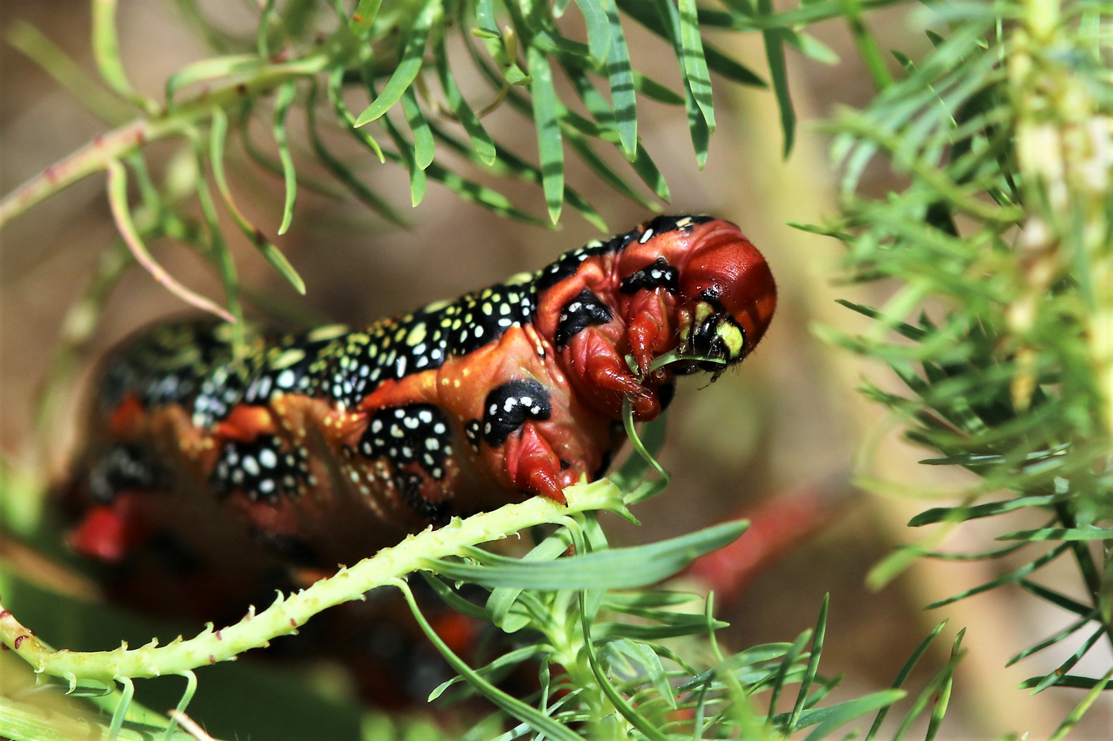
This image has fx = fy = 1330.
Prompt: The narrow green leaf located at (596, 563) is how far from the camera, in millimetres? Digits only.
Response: 72

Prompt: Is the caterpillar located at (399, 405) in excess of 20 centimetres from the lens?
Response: No

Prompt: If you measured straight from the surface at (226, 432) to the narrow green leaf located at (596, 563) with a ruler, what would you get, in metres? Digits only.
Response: 0.06

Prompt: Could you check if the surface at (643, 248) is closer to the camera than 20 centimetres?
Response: Yes

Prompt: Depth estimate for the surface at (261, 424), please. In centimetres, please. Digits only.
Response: 11

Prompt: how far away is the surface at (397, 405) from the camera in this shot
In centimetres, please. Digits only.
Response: 10

